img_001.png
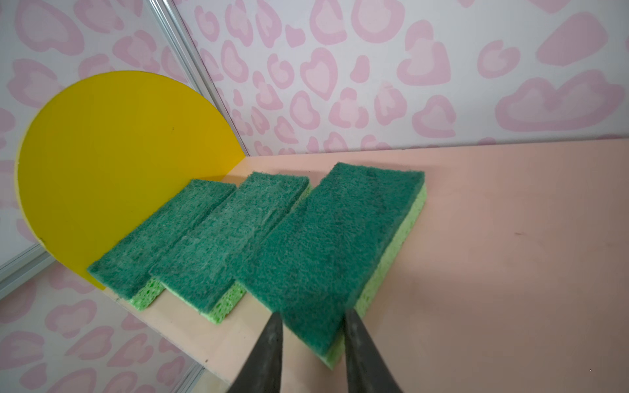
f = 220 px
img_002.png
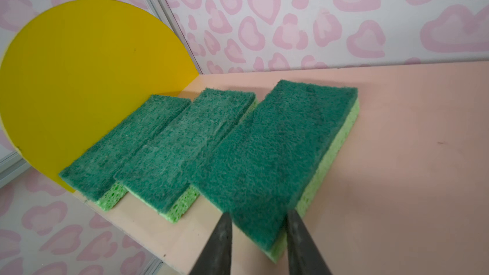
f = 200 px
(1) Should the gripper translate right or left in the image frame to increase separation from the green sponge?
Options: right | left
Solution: right
